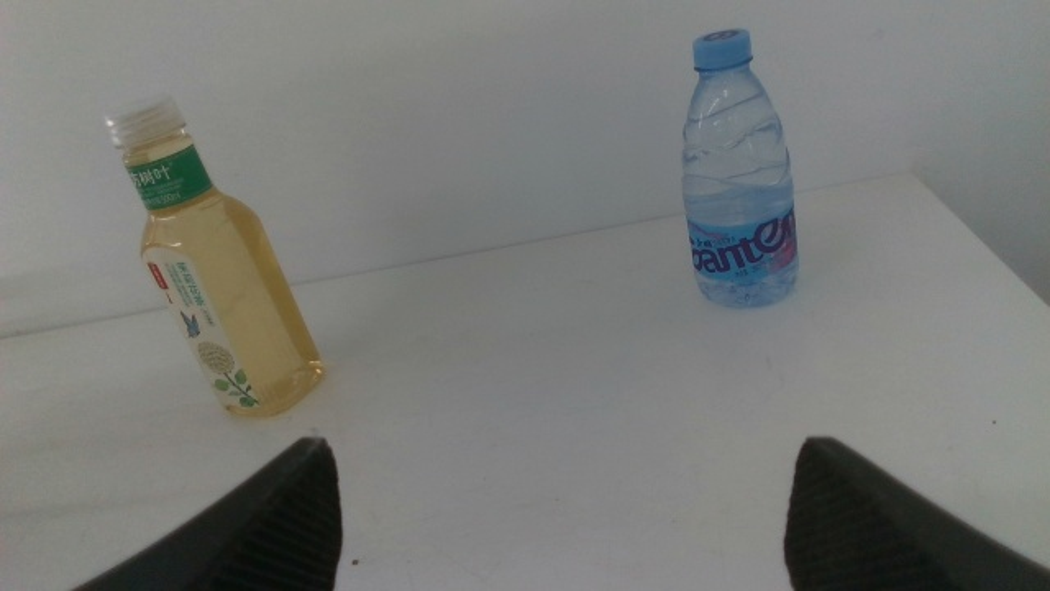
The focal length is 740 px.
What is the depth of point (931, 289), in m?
0.437
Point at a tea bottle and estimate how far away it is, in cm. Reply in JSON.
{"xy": [222, 281], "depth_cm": 44.5}
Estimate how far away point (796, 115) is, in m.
0.567
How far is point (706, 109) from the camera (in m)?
0.428
